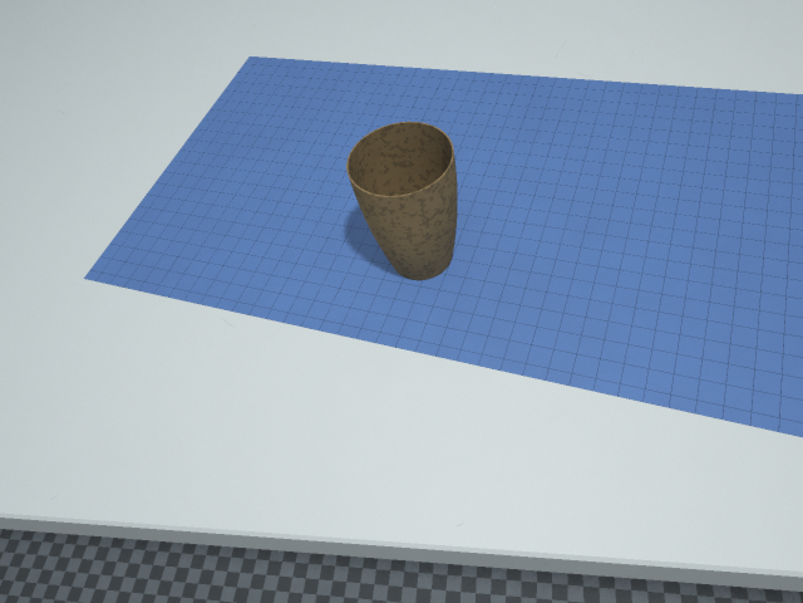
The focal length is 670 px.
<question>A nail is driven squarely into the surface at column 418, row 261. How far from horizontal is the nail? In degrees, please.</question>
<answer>10 deg.</answer>
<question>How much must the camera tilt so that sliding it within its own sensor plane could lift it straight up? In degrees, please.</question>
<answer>53 deg.</answer>
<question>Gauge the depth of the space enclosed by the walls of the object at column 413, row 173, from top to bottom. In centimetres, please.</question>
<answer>8.6 centimeters.</answer>
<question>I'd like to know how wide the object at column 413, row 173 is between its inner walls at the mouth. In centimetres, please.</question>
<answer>6.1 centimeters.</answer>
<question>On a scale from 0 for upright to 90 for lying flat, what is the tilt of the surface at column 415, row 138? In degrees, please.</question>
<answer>2 deg.</answer>
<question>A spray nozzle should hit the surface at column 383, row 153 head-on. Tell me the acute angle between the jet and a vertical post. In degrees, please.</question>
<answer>87 deg.</answer>
